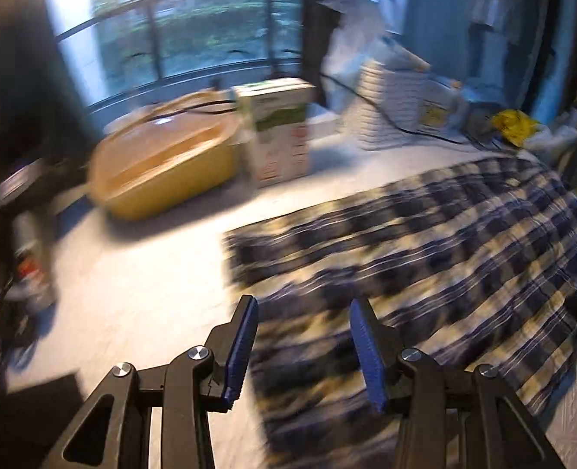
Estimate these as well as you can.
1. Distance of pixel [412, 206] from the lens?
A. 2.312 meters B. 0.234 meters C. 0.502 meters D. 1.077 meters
B. 0.234 meters
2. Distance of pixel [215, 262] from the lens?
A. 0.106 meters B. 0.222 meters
B. 0.222 meters
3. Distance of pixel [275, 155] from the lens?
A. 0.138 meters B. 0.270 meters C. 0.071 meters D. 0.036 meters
B. 0.270 meters
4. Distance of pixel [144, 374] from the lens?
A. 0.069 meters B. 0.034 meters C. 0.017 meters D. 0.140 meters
A. 0.069 meters
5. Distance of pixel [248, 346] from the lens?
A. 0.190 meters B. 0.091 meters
B. 0.091 meters
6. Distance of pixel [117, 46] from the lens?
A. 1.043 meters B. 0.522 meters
A. 1.043 meters
